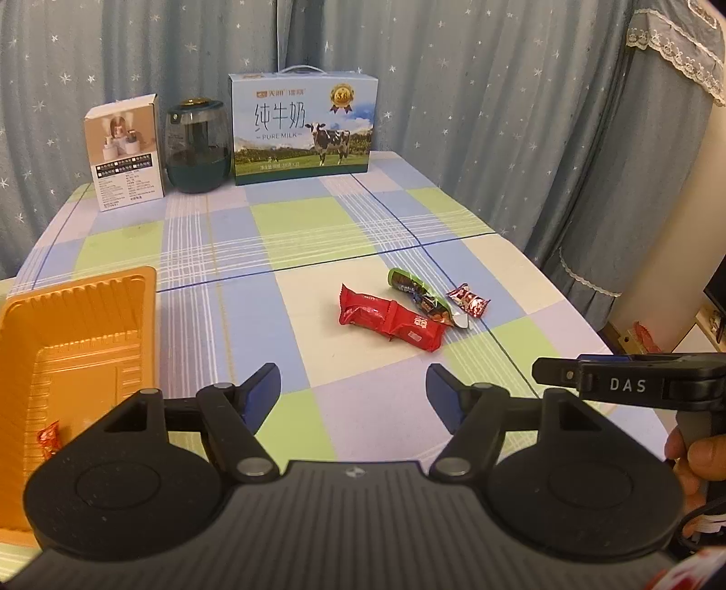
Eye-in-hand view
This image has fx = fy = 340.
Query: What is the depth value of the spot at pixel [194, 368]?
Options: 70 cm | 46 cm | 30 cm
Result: 30 cm
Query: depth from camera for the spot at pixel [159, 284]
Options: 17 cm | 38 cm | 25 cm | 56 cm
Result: 38 cm
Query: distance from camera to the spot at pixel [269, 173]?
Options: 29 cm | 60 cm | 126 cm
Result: 60 cm
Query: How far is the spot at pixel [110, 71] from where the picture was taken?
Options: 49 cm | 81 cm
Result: 49 cm
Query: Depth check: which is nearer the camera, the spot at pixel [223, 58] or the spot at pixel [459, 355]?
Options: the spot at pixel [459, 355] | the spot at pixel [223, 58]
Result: the spot at pixel [459, 355]
